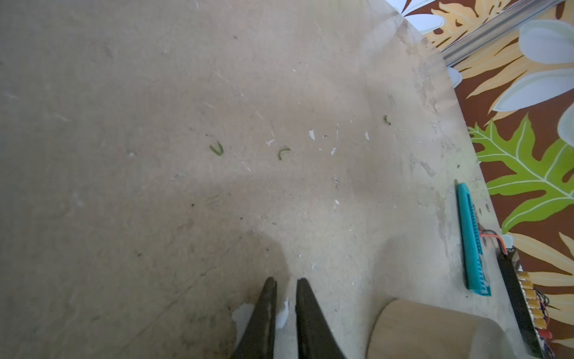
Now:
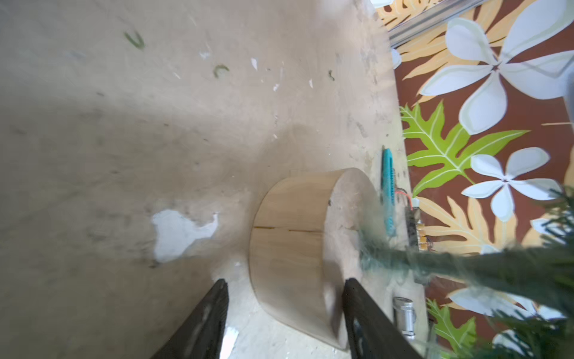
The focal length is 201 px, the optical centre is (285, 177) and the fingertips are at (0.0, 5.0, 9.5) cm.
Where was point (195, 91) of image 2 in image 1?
[263, 178]
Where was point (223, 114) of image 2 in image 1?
[287, 193]
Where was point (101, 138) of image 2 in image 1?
[193, 244]
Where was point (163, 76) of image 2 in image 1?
[238, 172]
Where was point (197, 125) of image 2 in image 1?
[266, 210]
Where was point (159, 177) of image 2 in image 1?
[236, 271]
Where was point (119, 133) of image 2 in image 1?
[206, 236]
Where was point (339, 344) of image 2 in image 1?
out of view
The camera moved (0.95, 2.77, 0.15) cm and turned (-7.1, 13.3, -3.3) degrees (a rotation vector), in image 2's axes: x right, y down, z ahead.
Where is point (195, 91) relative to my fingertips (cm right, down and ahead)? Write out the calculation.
In image 1: (263, 178)
Lens distortion: small, but non-square pixels can throw off triangulation
Depth ≈ 10.5 cm
Right of the camera ≈ -4.7 cm
Down from the camera ≈ -4.2 cm
Offset = (right, down, depth) − fingertips = (-4.7, -4.2, 10.5) − (0.0, 5.0, 9.5) = (-4.7, -9.2, 1.0) cm
If I closed now, would that point be between the fingertips? no
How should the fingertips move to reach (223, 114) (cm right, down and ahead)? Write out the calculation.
In image 1: (287, 193)
Lens distortion: small, but non-square pixels can throw off triangulation
Depth ≈ 11.6 cm
Right of the camera ≈ -3.6 cm
Down from the camera ≈ -3.4 cm
Offset = (right, down, depth) − fingertips = (-3.6, -3.4, 11.6) − (0.0, 5.0, 9.5) = (-3.6, -8.4, 2.1) cm
If I closed now, would that point be between the fingertips? no
